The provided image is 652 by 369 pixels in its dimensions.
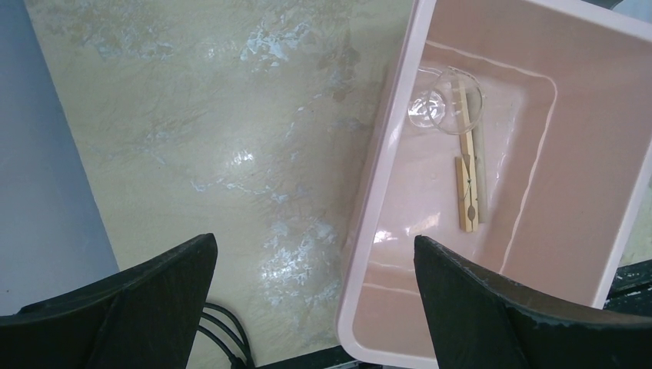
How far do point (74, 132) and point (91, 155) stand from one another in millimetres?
28

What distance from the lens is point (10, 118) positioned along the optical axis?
324 mm

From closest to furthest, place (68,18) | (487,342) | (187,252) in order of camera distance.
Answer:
1. (487,342)
2. (187,252)
3. (68,18)

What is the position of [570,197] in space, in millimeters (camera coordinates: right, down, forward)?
(225, 11, 307)

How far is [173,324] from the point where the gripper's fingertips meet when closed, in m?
0.064

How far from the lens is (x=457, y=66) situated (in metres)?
0.368

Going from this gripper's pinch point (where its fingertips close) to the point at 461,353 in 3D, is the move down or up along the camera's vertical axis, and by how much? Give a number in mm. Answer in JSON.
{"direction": "down", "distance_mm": 24}

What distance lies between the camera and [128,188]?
1.150ft

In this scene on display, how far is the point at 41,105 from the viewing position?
1.072 ft

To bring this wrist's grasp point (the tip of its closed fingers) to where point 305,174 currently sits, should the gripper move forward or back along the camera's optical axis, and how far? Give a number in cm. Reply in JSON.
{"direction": "forward", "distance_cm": 22.2}

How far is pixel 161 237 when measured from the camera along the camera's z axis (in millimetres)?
363

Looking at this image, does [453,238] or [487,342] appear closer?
[487,342]

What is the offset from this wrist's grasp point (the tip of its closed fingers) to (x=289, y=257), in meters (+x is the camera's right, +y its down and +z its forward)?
(-0.040, 0.058, 0.235)

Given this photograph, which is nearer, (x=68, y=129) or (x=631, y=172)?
(x=631, y=172)

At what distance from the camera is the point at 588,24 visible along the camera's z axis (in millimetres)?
231

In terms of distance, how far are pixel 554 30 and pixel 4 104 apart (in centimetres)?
49.4

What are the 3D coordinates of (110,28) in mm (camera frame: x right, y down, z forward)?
(-218, -155, 325)

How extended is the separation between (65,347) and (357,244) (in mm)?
187

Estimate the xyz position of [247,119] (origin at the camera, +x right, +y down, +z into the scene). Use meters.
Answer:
(-0.088, -0.071, 0.354)

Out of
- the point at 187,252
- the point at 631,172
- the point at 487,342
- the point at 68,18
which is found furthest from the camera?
the point at 68,18

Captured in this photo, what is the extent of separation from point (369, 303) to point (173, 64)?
30.8 cm

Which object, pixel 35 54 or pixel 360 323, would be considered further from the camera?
pixel 35 54

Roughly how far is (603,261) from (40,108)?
53.4 centimetres

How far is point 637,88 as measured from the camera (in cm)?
26.4

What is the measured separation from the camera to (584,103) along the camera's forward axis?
309mm

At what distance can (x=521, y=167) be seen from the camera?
0.370 metres

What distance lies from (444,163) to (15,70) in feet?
1.477
